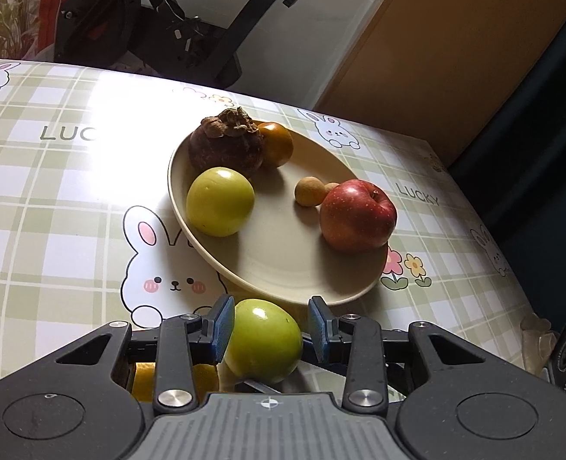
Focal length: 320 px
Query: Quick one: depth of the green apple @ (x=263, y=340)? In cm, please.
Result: 15.5 cm
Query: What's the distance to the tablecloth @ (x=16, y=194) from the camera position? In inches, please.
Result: 6.9 in
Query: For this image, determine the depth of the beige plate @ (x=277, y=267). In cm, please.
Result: 24.2 cm
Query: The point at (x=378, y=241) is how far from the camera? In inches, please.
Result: 9.8 in
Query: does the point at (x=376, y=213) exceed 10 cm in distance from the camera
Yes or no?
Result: yes
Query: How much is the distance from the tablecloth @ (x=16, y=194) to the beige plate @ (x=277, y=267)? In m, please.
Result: 0.206 m
